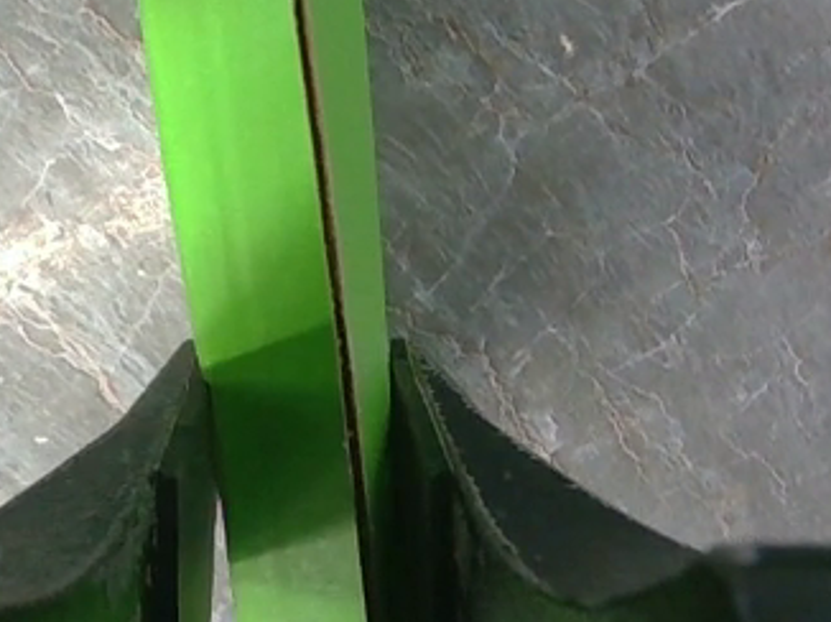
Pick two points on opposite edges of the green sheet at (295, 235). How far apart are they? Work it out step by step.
Actual span ≈ 2.3 cm
Edge pixels: (179, 244), (378, 230)
Span in the image = √((378 − 179)² + (244 − 230)²) = 199 px
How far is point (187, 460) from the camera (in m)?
0.11
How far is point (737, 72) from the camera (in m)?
0.18
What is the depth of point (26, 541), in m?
0.08
